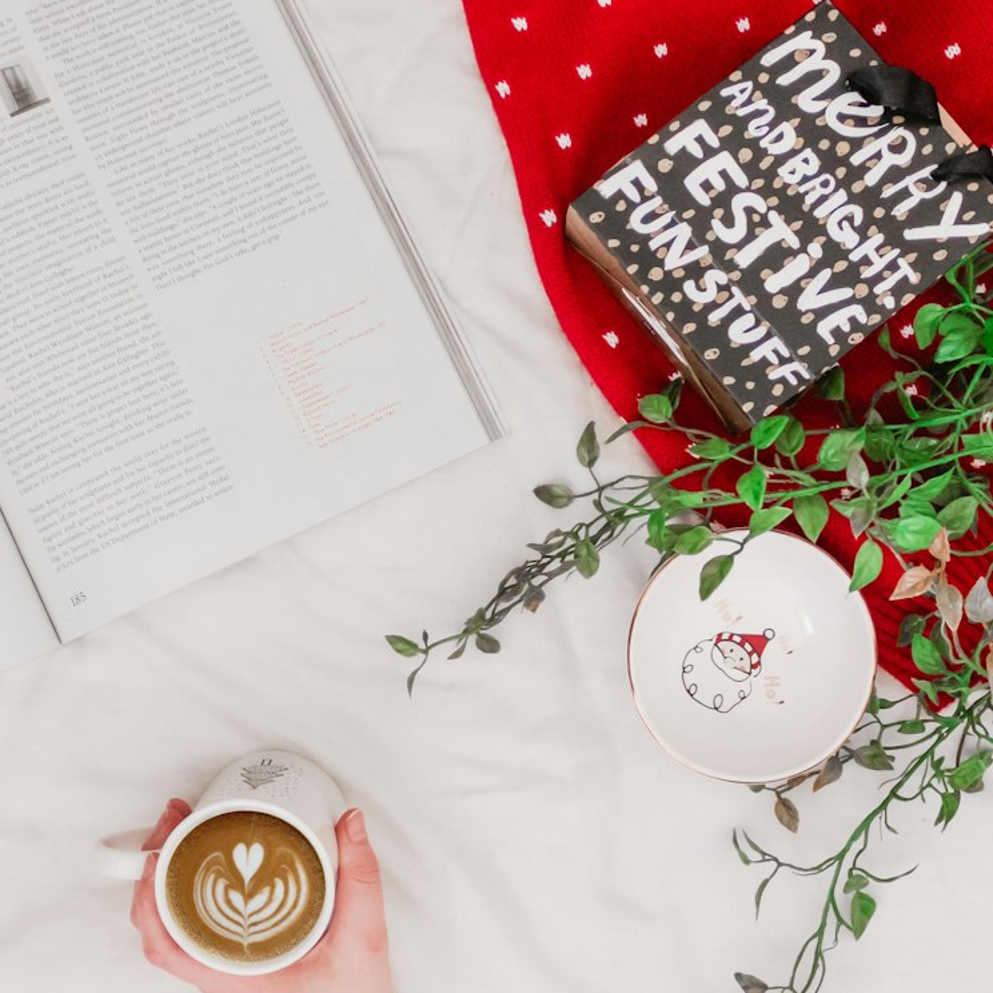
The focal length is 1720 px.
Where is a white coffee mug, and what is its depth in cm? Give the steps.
Position in the image: (246, 792)
Endpoints: (155, 904), (334, 781)
Span in pixels = √((334 - 155)² + (904 - 781)²) = 217 px
Actual span ≈ 9.1 cm
Depth = focal length · actual span / span in pixels = 1720 · 9.1 / 217 = 72.1 cm
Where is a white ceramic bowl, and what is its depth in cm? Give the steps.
Position in the image: (752, 659)
Endpoints: (638, 706), (868, 614)
Span in pixels = √((868 - 638)² + (706 - 614)²) = 248 px
Actual span ≈ 10.4 cm
Depth = focal length · actual span / span in pixels = 1720 · 10.4 / 248 = 72.1 cm
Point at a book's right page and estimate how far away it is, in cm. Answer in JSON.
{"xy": [144, 252], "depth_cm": 78.9}
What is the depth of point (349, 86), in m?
0.80
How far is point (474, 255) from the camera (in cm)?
79.4
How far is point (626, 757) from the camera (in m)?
0.77
